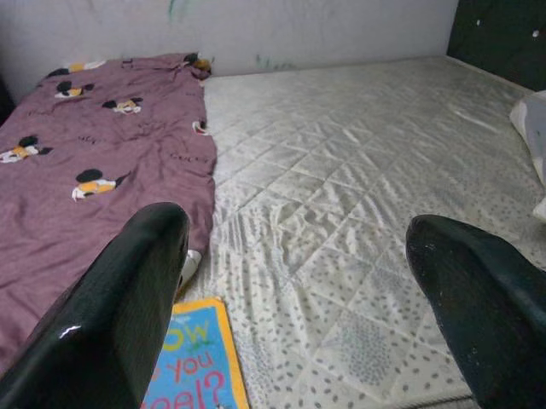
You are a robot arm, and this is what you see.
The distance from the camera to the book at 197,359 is 44 cm.
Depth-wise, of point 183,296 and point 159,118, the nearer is point 183,296.
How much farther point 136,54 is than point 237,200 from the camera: 59 cm.
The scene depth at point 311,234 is 63 cm.
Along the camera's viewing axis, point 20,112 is 106 cm out.
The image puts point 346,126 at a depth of 99 cm.
